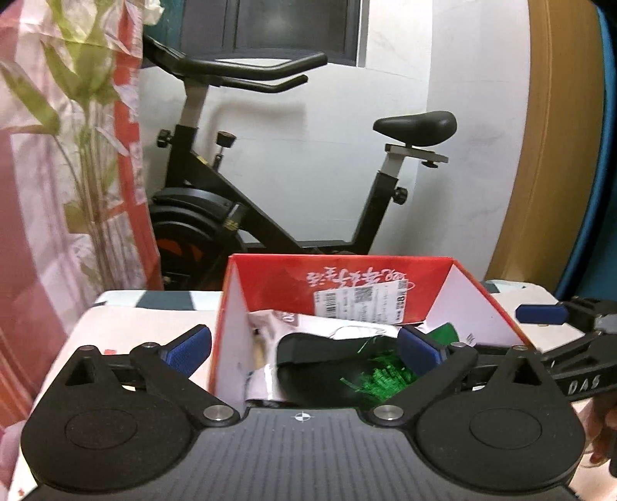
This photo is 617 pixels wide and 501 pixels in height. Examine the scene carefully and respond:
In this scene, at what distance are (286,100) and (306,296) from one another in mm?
778

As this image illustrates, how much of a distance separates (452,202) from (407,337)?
0.817 meters

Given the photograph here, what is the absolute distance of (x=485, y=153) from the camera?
615mm

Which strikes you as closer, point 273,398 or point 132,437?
point 132,437

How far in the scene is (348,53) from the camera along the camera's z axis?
0.827 m

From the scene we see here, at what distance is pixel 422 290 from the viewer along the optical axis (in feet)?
1.191

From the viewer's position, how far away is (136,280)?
1.736 feet

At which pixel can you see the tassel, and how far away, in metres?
(382,375), 0.248 metres

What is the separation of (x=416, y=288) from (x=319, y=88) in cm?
79.3

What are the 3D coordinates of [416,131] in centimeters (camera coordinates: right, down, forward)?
(28.4, -32.4, 64.0)

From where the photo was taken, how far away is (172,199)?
0.696 metres

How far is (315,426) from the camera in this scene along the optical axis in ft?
0.182

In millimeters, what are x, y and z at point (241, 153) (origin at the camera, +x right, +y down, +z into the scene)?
(-217, -363, 929)

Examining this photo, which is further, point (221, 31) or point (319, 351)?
point (221, 31)

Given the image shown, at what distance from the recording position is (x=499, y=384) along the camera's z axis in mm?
61

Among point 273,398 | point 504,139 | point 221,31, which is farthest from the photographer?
point 221,31

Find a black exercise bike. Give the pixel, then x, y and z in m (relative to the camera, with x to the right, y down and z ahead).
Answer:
(247, 216), at (-0.156, -0.116, 0.767)

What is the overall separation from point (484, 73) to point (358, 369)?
2.654ft

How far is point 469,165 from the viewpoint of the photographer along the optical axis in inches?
27.48
